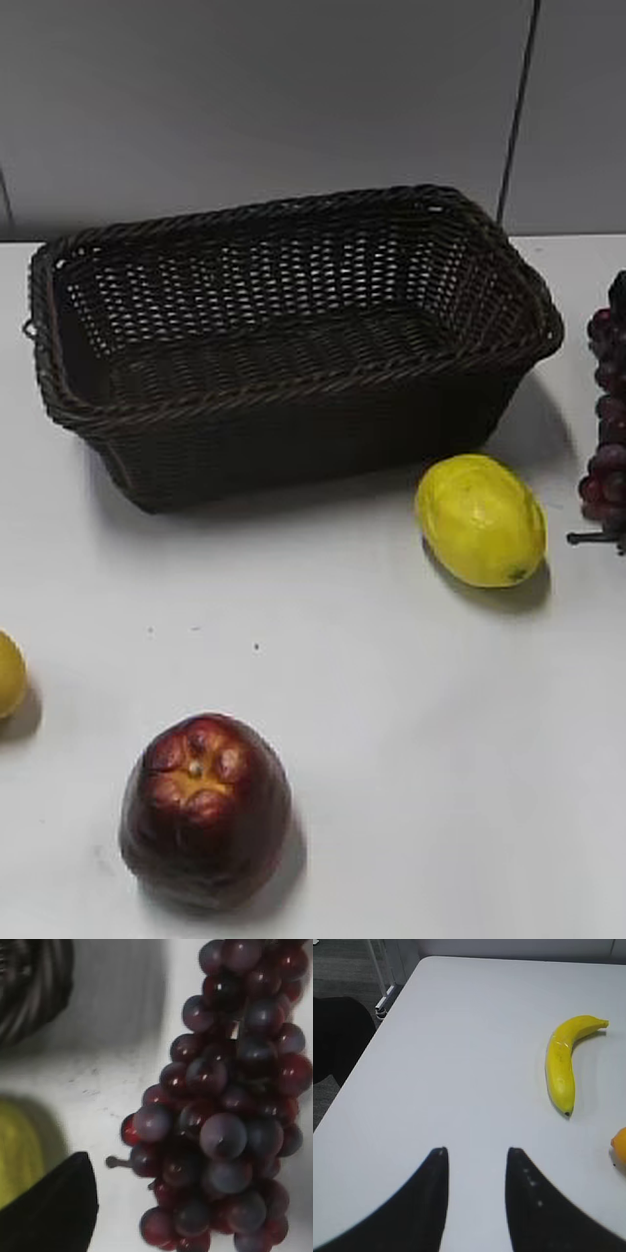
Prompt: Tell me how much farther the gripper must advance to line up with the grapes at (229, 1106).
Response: About 45 mm along the axis.

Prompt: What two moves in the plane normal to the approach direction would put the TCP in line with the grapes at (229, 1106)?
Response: 8 mm to the right and 4 mm up to line up with the grapes at (229, 1106).

